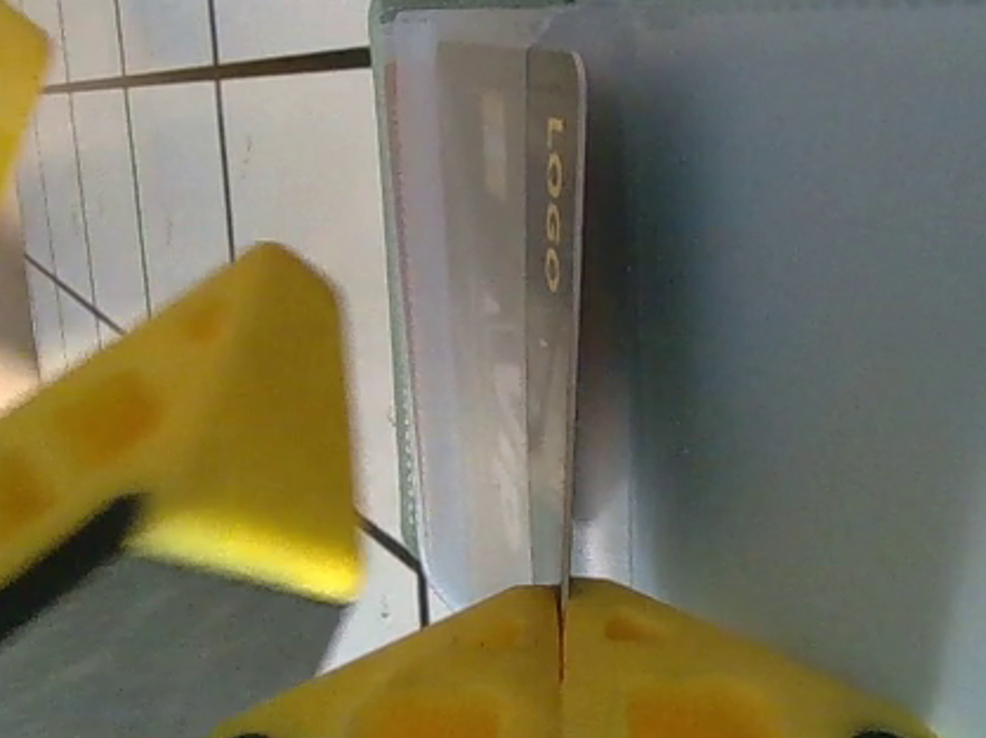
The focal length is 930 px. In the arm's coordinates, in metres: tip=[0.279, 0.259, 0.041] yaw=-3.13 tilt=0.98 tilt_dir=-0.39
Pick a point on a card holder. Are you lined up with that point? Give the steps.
Card holder: pixel (963, 307)
Going straight down, the gripper lands at: (755, 560)
Gap right in the image: about 0.024 m
Gap up in the image: about 0.033 m
Image right, in the arm's axes = (cos(yaw), sin(yaw)) = (cos(-3.13), sin(-3.13)) = (-1.000, -0.012)
Image up, in the arm's axes = (-sin(yaw), cos(yaw)) = (0.012, -1.000)
Move = gap right * image right + gap up * image up = 0.024 * (-1.000, -0.012) + 0.033 * (0.012, -1.000) = (-0.024, -0.033) m
Goal = tip + move = (0.279, 0.259) + (-0.024, -0.033) = (0.255, 0.226) m
Length of the move = sqrt((-0.024)^2 + (-0.033)^2) = 0.041 m
Lined up (within 0.02 m)? 0.041 >= 0.02, so no
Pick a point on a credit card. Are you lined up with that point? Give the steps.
Credit card: pixel (553, 225)
Going straight down, the gripper lands at: (755, 560)
Gap right in the image: about -0.028 m
Gap up in the image: about 0.038 m
Image right, in the arm's axes = (cos(yaw), sin(yaw)) = (cos(-3.13), sin(-3.13)) = (-1.000, -0.012)
Image up, in the arm's axes = (-sin(yaw), cos(yaw)) = (0.012, -1.000)
Move = gap right * image right + gap up * image up = -0.028 * (-1.000, -0.012) + 0.038 * (0.012, -1.000) = (0.028, -0.038) m
Goal = tip + move = (0.279, 0.259) + (0.028, -0.038) = (0.307, 0.221) m
Length of the move = sqrt(0.028^2 + (-0.038)^2) = 0.047 m
Lined up (within 0.02 m)? 0.047 >= 0.02, so no
